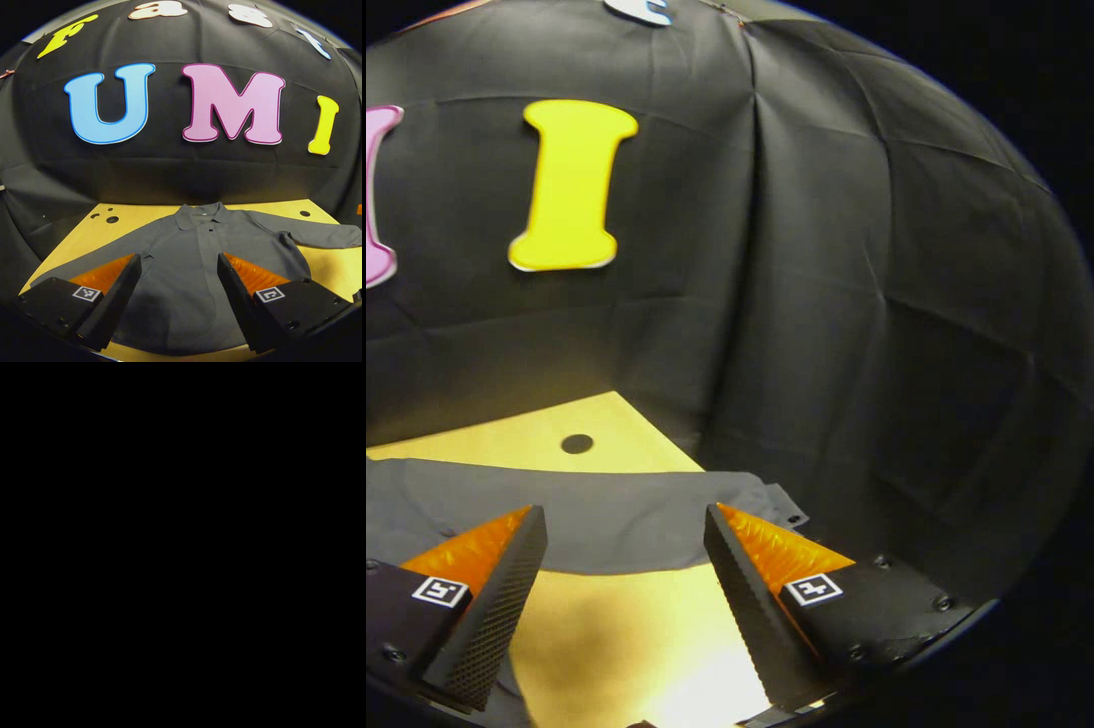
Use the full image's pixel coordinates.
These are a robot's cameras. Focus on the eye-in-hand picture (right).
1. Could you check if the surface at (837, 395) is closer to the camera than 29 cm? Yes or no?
No.
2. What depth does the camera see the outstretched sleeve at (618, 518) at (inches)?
13.4 in.
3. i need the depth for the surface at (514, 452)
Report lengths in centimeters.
40.4 cm.
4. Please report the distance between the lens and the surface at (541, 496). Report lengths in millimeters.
337 mm.
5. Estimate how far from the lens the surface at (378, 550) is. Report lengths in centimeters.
14.0 cm.
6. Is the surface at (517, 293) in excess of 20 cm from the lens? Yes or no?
Yes.
